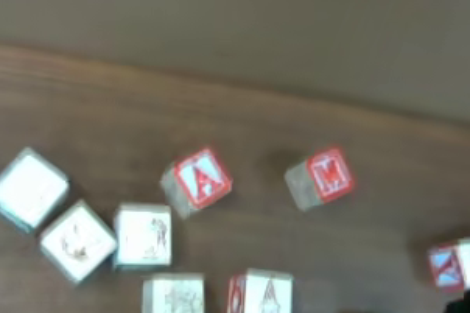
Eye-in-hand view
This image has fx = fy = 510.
Query: Is the red-rimmed cube @ x=319, y=181 lost if only the right half of the frame is kept?
Result: No
Query: For a narrow frame that holds only half the photo, left or right, which half should go in so the red-rimmed cube @ x=319, y=181 is excluded?
Result: Left
